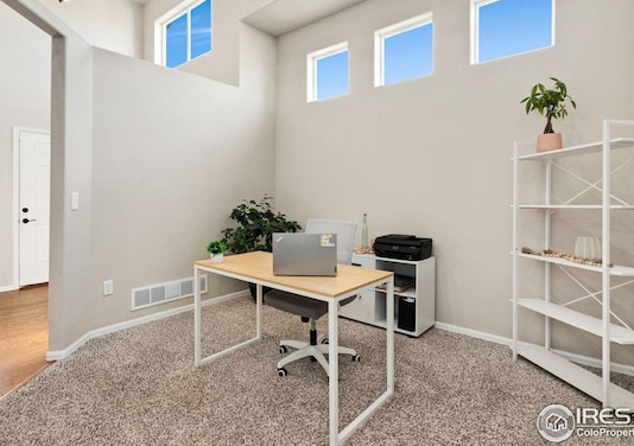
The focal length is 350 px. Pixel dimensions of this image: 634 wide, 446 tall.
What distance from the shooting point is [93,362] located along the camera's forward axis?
2.53 meters

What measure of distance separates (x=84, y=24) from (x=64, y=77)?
137 inches

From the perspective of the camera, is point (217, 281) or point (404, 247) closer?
point (404, 247)

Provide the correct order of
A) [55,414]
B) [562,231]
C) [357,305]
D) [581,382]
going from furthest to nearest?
[357,305]
[562,231]
[581,382]
[55,414]

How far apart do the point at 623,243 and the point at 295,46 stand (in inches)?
151

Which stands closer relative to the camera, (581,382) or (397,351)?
(581,382)

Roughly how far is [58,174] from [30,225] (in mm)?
2650

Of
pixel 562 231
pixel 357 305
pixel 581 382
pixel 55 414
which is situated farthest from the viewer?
pixel 357 305

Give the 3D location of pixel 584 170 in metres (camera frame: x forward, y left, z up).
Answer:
(2.61, -1.92, 0.39)

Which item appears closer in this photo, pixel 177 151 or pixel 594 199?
pixel 594 199

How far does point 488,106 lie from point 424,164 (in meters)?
0.71

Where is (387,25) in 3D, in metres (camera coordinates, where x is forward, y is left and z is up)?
(3.55, -0.71, 2.02)

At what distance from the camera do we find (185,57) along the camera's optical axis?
5.05 meters

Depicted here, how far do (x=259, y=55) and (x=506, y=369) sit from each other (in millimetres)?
4167

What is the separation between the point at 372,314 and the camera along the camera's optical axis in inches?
133

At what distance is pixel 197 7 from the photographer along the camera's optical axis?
16.2 ft

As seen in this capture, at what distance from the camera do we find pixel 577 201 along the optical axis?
105 inches

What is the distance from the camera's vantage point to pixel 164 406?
201cm

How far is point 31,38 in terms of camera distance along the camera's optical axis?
4.31 m

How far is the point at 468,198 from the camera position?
123 inches

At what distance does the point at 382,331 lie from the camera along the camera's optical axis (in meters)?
3.26

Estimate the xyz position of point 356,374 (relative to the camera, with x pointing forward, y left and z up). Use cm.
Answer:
(245, -27, -103)

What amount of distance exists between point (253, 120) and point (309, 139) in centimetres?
76
